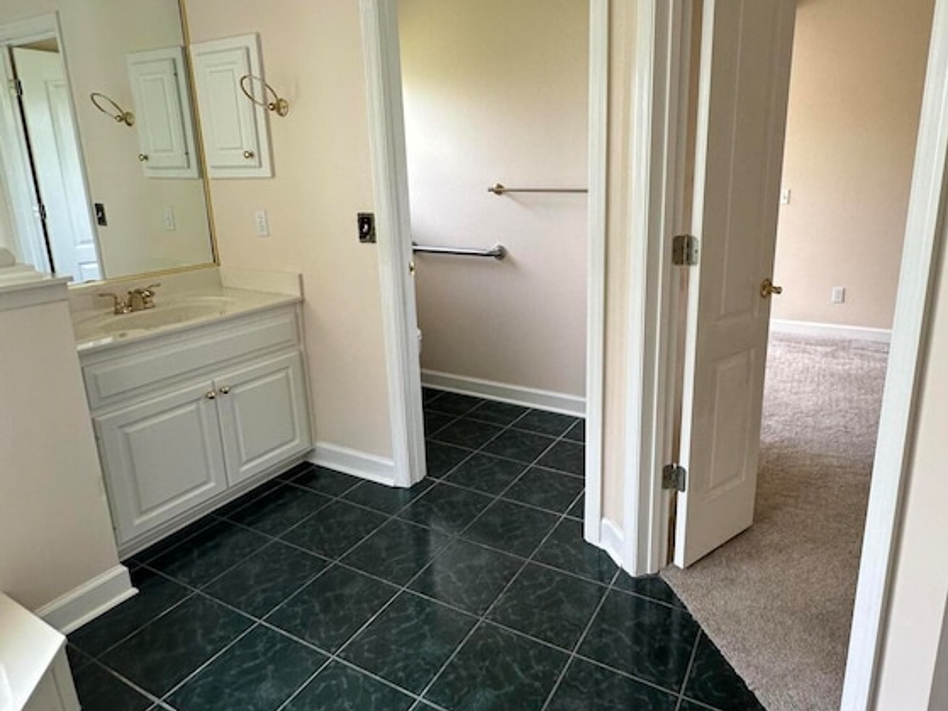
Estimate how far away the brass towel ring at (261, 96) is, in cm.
247.1
